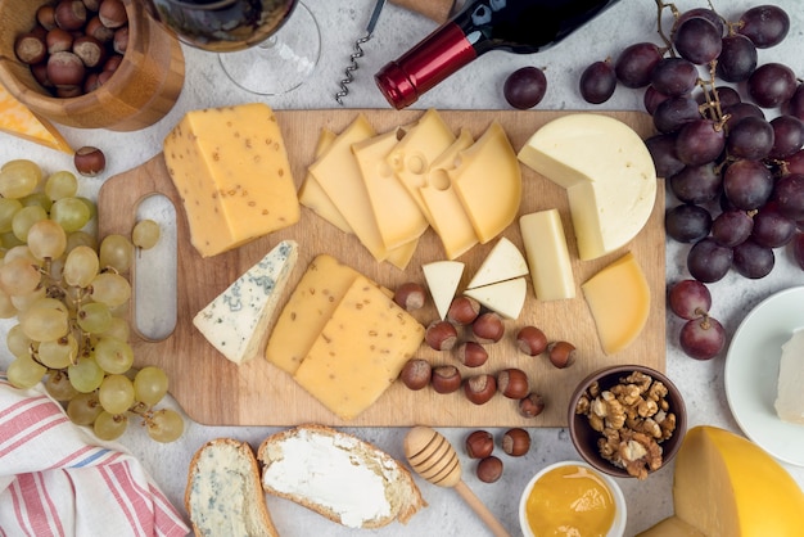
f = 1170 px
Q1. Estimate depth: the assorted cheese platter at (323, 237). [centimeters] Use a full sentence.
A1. Seen from the camera, the assorted cheese platter at (323, 237) lies at a depth of 75.5 centimeters.

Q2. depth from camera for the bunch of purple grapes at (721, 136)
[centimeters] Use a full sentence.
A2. The bunch of purple grapes at (721, 136) sits 69.4 centimeters from the camera.

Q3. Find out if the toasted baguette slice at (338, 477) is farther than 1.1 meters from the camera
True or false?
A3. False

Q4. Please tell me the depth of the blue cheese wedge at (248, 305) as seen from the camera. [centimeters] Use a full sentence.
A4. Measured from the camera, the blue cheese wedge at (248, 305) is 73.5 centimeters away.

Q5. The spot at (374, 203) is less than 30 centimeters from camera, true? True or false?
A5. False

